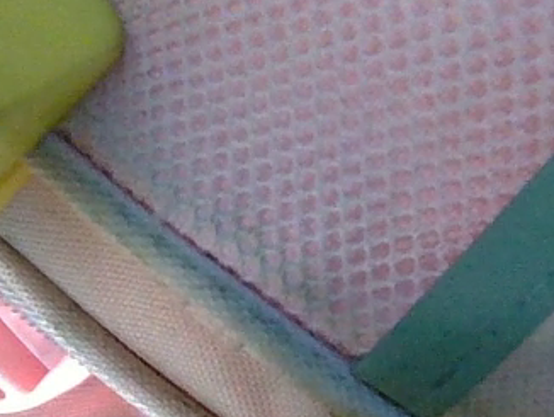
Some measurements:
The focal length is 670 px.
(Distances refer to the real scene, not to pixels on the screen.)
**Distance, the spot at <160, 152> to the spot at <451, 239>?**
about 3.3 centimetres

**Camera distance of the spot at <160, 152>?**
about 7.4 centimetres

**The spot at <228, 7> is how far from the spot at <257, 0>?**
about 0.3 centimetres

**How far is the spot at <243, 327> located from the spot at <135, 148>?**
about 2.3 centimetres

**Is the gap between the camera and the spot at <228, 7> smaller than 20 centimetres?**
yes

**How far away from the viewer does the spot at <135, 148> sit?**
about 7.5 centimetres

